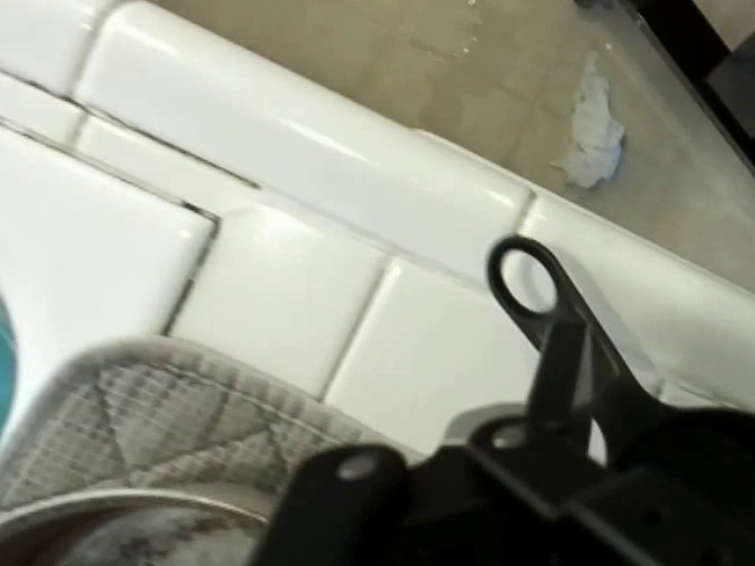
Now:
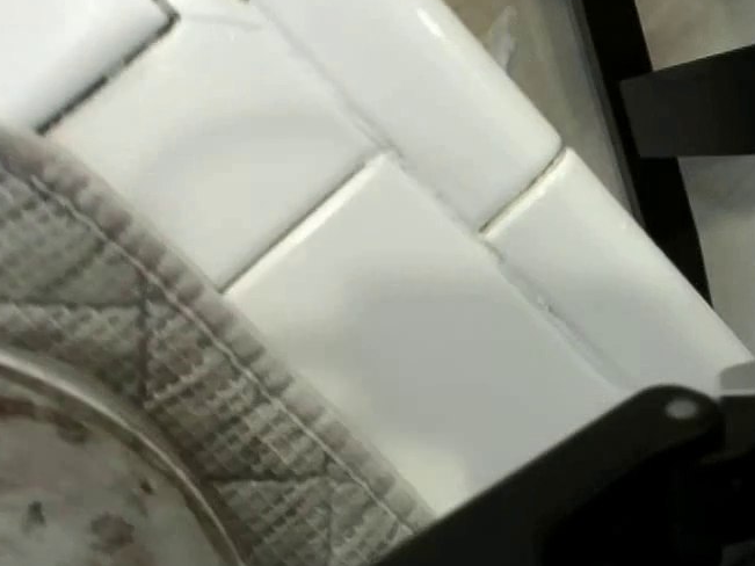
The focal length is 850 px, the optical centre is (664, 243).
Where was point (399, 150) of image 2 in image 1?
[405, 250]
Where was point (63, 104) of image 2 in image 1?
[172, 307]
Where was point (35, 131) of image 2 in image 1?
[161, 332]
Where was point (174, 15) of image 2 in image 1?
[217, 219]
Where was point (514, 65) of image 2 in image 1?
[614, 101]
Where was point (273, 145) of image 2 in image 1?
[315, 282]
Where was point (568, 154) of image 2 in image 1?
[537, 201]
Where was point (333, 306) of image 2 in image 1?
[402, 383]
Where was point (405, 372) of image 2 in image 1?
[474, 414]
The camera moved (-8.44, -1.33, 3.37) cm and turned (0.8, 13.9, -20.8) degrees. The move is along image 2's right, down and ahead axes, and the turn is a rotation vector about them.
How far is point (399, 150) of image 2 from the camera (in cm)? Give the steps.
Same point in image 1: (405, 250)
Lens distortion: small
With the camera's turn undone = (405, 250) rotated by (-0.8, -13.9, 20.8) degrees = (176, 120)
Shift in x = 176 - 399 = -223 px
Pixels from centre = 176 - 664 = -488 px
Depth = (focal length * move right - pixels from centre * move ahead) / shift = (850 * (-8.44) - (-488) * 3.37) / (-223) = (-7174 - (-1644.56)) / (-223) = -5529.44 / (-223) = 24.8 cm
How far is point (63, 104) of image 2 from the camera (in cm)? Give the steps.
Same point in image 1: (172, 307)
Lens distortion: small
With the camera's turn undone = (172, 307) rotated by (-0.8, -13.9, 20.8) degrees = (-141, 76)
Shift in x = -141 - 63 = -204 px
Pixels from centre = -141 - 664 = -805 px
Depth = (focal length * move right - pixels from centre * move ahead) / shift = (850 * (-8.44) - (-805) * 3.37) / (-204) = (-7174 - (-2712.85)) / (-204) = -4461.15 / (-204) = 21.9 cm
